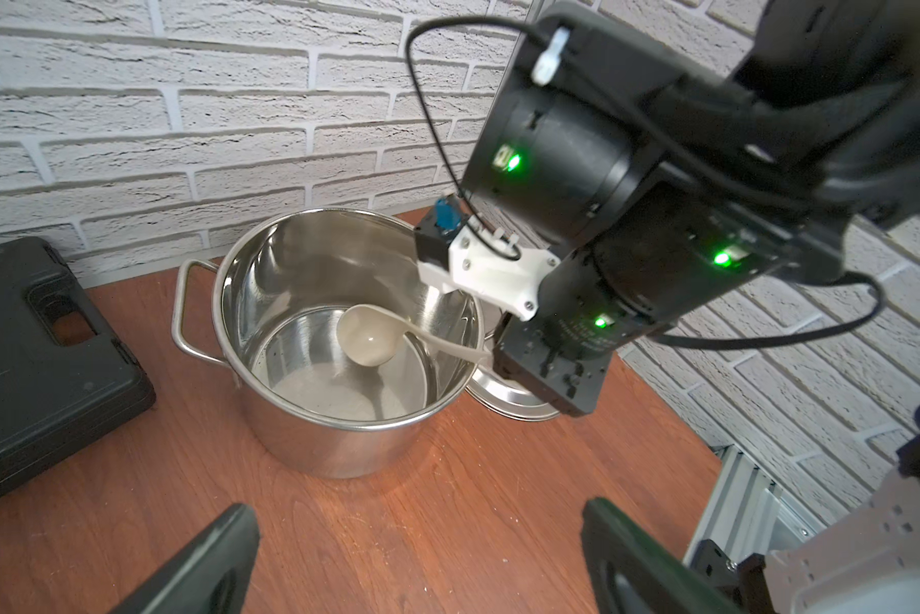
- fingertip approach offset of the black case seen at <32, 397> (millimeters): 180
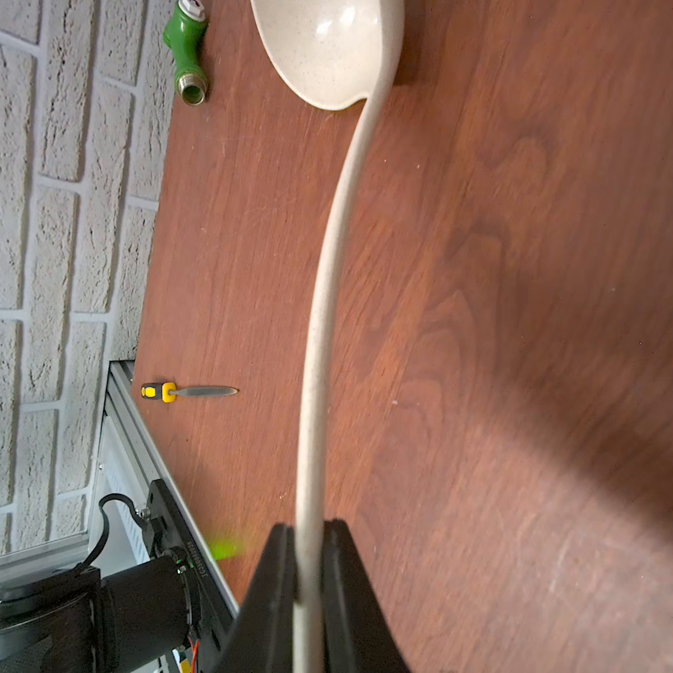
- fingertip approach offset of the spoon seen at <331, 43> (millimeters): 172
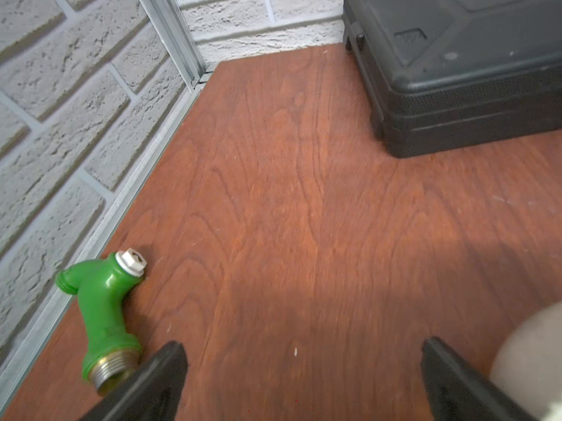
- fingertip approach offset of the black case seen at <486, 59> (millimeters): 109
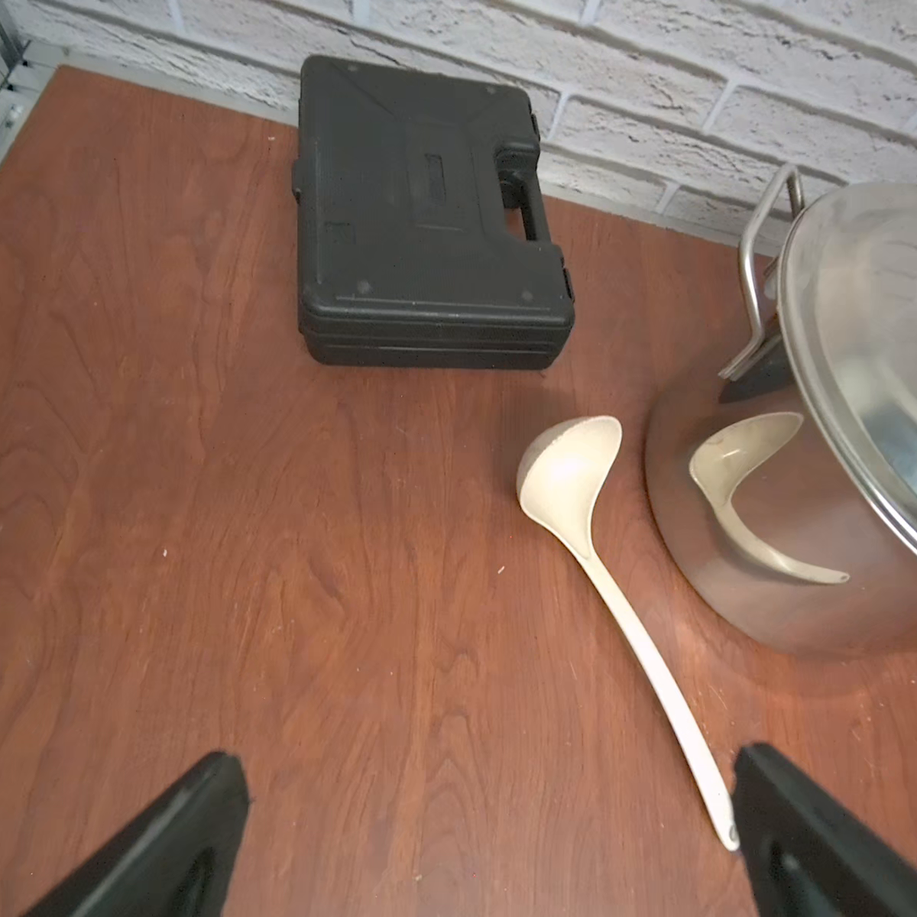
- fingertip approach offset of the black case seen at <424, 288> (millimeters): 287
